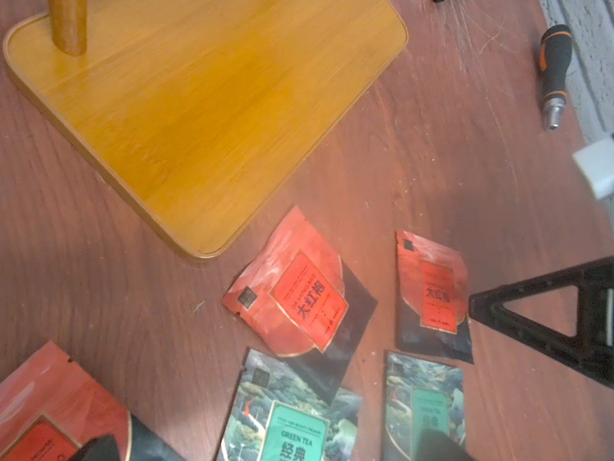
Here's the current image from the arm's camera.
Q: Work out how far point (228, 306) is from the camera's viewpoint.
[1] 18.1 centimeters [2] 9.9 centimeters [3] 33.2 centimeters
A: 1
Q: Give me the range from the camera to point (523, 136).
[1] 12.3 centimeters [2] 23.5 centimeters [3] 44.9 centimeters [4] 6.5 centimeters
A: 3
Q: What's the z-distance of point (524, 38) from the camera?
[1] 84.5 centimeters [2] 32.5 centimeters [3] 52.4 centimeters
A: 3
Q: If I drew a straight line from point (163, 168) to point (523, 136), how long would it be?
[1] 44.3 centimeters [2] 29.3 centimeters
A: 1
